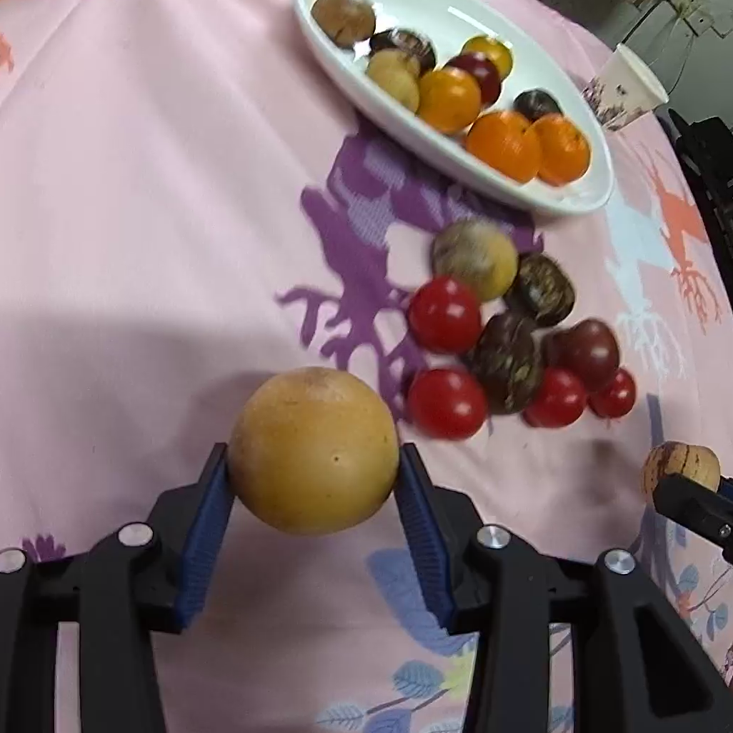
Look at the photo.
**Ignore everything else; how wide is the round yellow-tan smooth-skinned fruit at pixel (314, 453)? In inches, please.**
1.7 inches

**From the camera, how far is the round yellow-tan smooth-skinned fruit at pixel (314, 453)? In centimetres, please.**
9.9 centimetres

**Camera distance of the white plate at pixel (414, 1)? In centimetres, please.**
27.0 centimetres

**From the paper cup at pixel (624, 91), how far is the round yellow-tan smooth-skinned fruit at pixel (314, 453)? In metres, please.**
0.425 metres

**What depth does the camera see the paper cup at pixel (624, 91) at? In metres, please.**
0.279 metres

